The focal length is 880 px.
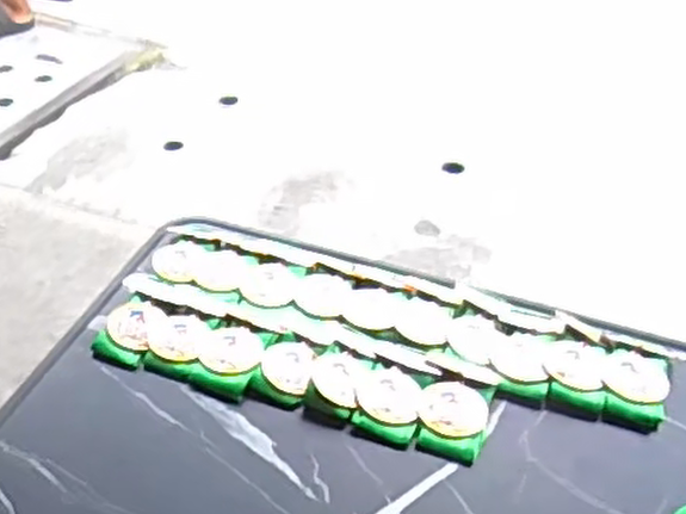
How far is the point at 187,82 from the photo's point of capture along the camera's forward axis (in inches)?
94.71

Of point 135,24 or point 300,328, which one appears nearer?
point 300,328

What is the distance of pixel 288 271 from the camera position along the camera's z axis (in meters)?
0.583

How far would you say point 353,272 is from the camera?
1.936 ft

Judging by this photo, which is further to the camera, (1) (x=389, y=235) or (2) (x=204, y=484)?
(1) (x=389, y=235)

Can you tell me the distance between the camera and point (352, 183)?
2.107m

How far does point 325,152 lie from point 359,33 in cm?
57.2

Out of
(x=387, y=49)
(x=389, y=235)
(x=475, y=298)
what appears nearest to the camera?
(x=475, y=298)

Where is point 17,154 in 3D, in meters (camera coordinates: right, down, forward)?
(-0.786, -0.247, 2.071)

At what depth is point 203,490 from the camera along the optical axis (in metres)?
0.444

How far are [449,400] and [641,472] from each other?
0.108m

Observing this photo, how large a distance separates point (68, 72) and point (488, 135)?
113.7cm

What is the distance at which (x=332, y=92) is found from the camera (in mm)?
2463

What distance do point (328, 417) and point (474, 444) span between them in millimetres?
80

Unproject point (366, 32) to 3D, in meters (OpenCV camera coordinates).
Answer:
(0.053, -0.633, 2.631)

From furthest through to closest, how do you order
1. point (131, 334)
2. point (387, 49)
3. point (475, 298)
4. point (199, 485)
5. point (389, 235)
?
1. point (387, 49)
2. point (389, 235)
3. point (475, 298)
4. point (131, 334)
5. point (199, 485)

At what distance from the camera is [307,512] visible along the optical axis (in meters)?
0.440

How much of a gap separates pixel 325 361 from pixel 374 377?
0.030 meters

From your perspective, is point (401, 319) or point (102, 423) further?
point (401, 319)

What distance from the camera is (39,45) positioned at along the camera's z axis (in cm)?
251.8

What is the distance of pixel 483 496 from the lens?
0.462 m

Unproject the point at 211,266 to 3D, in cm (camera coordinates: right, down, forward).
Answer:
(-8.9, 0.7, 58.0)

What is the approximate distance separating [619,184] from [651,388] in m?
1.803
